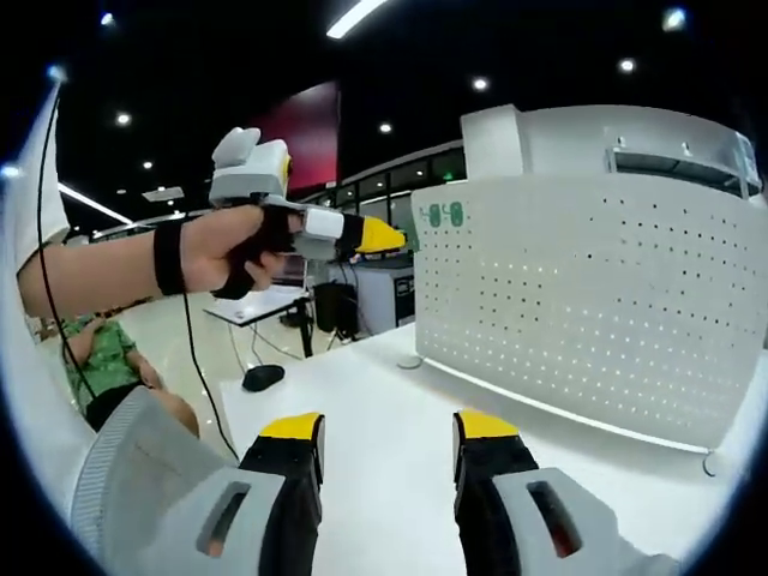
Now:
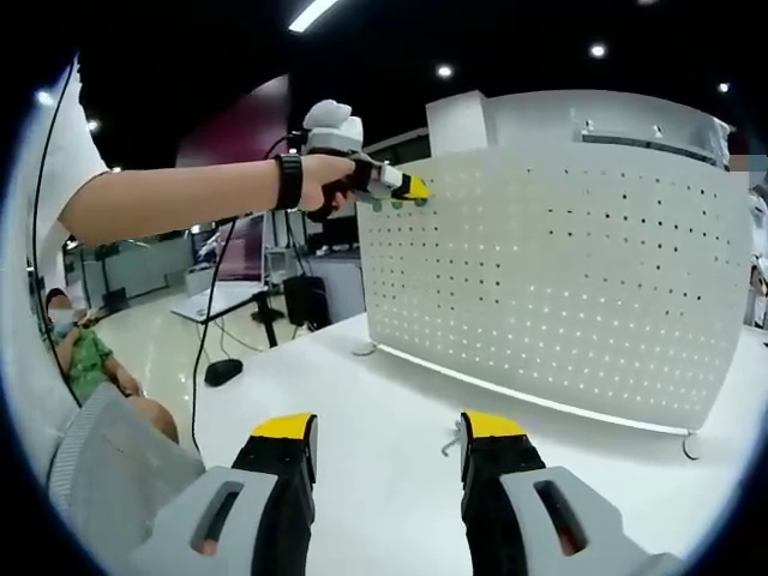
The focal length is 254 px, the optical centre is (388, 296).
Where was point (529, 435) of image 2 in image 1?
[559, 446]
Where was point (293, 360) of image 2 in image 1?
[336, 370]
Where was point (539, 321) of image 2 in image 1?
[571, 339]
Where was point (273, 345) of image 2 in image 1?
[308, 352]
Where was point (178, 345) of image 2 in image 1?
[205, 341]
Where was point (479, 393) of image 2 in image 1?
[515, 406]
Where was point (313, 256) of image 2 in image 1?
[347, 263]
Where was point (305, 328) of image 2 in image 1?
[333, 334]
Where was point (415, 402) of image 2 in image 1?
hidden
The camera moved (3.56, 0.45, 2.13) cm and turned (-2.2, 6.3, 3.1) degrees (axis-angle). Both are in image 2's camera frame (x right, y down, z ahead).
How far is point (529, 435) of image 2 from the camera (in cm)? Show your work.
Match in image 1: (559, 446)
Lens distortion: too large to triangulate
Depth by eye ≈ 26.5 cm
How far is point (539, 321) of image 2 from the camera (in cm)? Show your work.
Match in image 1: (571, 339)
Lens distortion: too large to triangulate
Depth by eye ≈ 30.4 cm
